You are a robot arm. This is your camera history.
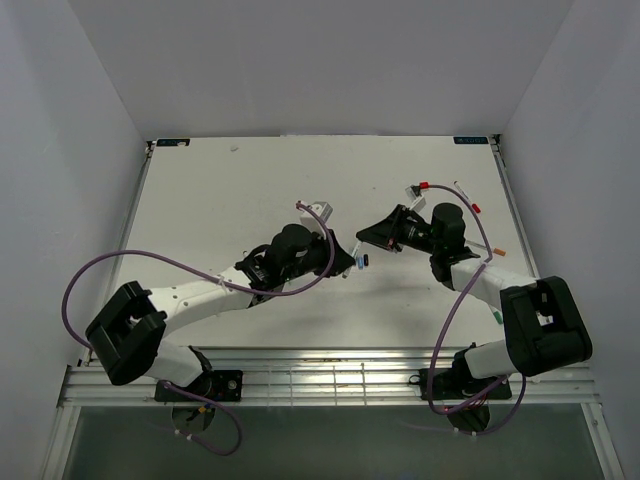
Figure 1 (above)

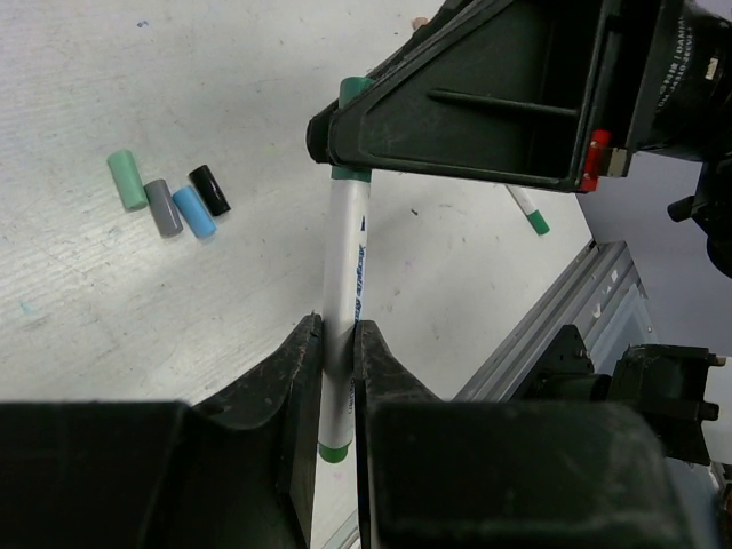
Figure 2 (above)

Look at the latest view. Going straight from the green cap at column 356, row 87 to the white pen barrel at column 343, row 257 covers 5 centimetres.
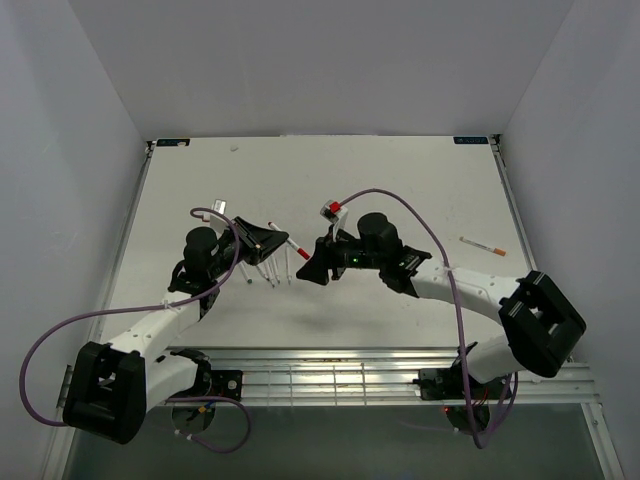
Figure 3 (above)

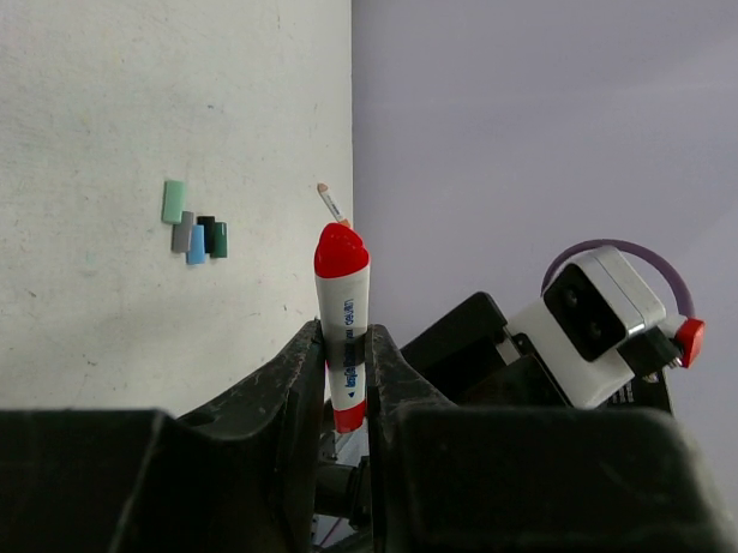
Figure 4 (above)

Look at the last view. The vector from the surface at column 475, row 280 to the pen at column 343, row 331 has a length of 70 centimetres.
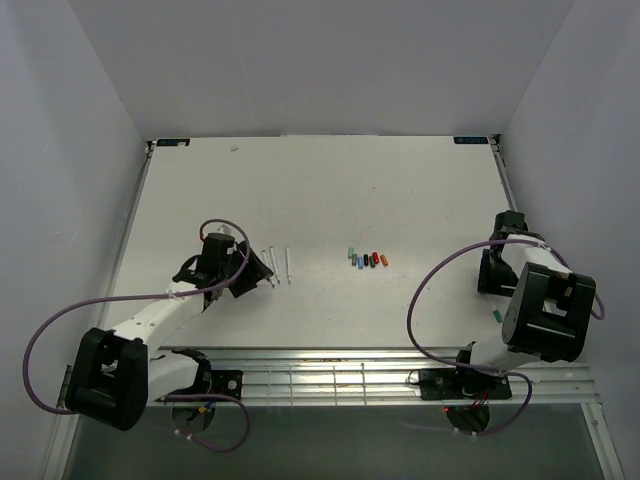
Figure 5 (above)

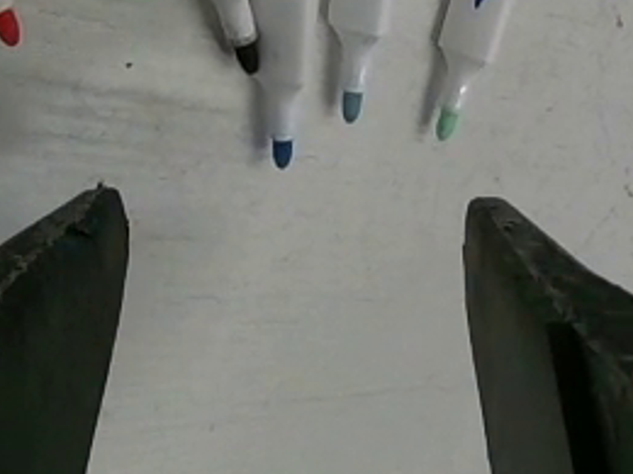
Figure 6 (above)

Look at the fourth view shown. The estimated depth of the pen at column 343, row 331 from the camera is 13 centimetres.
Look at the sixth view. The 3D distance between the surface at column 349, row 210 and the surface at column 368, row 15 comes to 5 centimetres.
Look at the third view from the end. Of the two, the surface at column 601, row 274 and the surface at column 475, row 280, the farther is the surface at column 475, row 280.
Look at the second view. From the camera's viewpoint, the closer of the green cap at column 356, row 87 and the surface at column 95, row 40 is the green cap at column 356, row 87.
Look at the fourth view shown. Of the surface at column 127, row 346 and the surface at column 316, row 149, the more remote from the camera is the surface at column 316, row 149.
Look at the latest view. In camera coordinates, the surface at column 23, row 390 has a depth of 11 centimetres.
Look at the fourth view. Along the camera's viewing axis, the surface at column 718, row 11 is 68 centimetres out.
